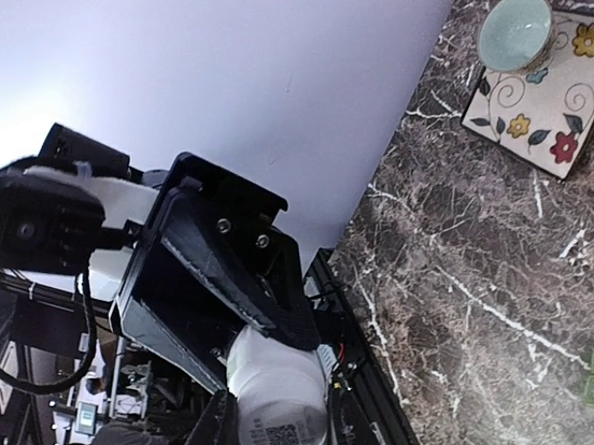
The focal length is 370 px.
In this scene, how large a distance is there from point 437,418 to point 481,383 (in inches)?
3.26

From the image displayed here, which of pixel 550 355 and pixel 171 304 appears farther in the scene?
pixel 550 355

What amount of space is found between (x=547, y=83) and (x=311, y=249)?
58.8cm

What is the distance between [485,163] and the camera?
45.4 centimetres

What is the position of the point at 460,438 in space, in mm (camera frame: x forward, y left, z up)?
(368, -201, -262)

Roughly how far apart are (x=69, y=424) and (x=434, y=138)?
12.375 feet

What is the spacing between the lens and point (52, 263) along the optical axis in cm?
12.1

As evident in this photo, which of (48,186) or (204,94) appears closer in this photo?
(48,186)

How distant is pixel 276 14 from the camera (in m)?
0.573

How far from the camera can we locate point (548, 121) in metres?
0.359

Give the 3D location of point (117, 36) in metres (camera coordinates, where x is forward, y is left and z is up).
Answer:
(0.525, 0.305, 0.321)

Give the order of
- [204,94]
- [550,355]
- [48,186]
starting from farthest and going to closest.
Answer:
[204,94], [550,355], [48,186]

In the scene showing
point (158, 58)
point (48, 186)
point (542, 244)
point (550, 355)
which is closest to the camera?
point (48, 186)

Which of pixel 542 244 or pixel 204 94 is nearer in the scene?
pixel 542 244

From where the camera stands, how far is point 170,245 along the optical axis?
144 mm

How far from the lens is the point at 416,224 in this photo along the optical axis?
559 millimetres

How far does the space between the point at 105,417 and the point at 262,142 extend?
3378 mm

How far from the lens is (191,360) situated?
0.129 metres

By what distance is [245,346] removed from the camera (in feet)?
0.366

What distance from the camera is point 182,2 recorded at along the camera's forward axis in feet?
1.729

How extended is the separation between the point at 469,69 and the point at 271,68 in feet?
1.119

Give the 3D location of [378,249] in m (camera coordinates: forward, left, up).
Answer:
(0.638, -0.143, -0.048)

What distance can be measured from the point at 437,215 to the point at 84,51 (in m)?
0.645
